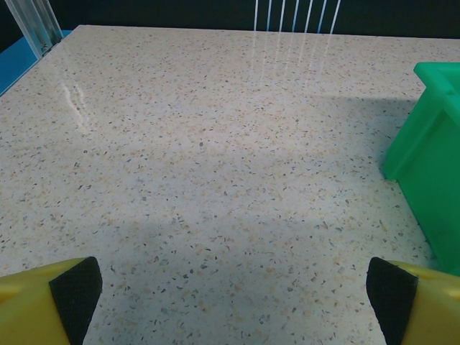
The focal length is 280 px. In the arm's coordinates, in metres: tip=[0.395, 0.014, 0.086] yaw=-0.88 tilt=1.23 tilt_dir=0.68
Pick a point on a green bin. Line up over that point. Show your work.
Green bin: at (431, 159)
Spot straight below the gripper: (230, 333)
Gap right in the image ~ 0.126 m
Gap up in the image ~ 0.090 m
Image right, in the arm's axes = (cos(yaw), sin(yaw)) = (cos(-0.88), sin(-0.88)) = (0.637, -0.771)
Image up, in the arm's axes = (-sin(yaw), cos(yaw)) = (0.771, 0.637)
Move = gap right * image right + gap up * image up = 0.126 * (0.637, -0.771) + 0.090 * (0.771, 0.637) = (0.150, -0.040) m
Goal = tip + move = (0.395, 0.014) + (0.150, -0.040) = (0.545, -0.026) m
Length of the move = sqrt(0.150**2 + (-0.040)**2) = 0.155 m
Lined up already (within 0.02 m)? 0.155 >= 0.02, so no
